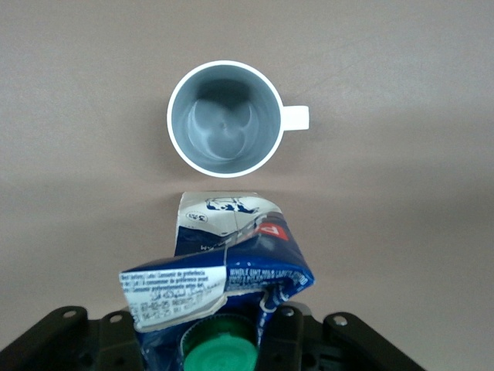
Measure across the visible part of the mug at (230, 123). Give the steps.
Real span ≈ 8.0 cm
Opposite edges: (177, 84), (273, 154)
Apparent span = sqrt((273 - 177)^2 + (154 - 84)^2) = 119 px
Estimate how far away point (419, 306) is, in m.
0.36
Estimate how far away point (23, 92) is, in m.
0.28
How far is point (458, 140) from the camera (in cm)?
32.7
